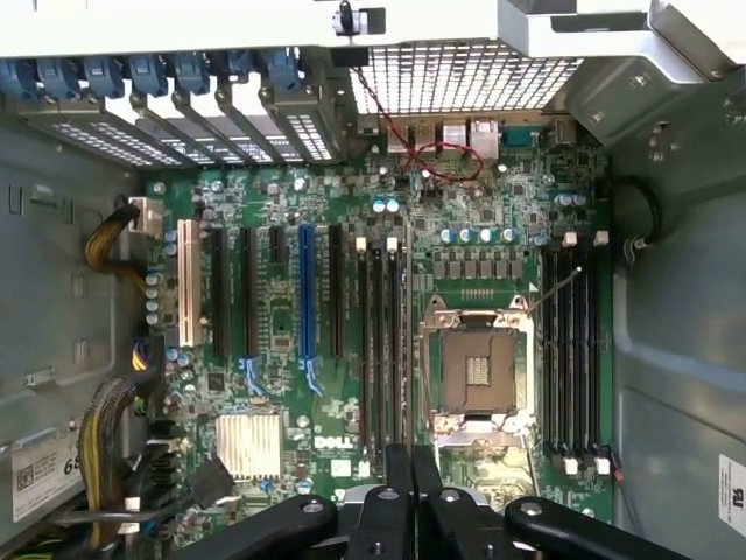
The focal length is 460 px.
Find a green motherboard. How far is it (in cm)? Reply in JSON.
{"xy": [345, 312], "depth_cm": 31.8}
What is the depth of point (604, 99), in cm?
22.6
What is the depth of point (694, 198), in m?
0.222
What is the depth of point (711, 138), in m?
0.203
